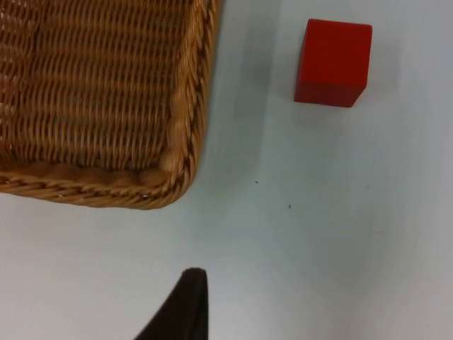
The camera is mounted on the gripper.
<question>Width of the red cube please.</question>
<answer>5 centimeters</answer>
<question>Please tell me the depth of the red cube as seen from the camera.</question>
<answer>33 centimeters</answer>
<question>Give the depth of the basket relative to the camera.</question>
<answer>31 centimeters</answer>
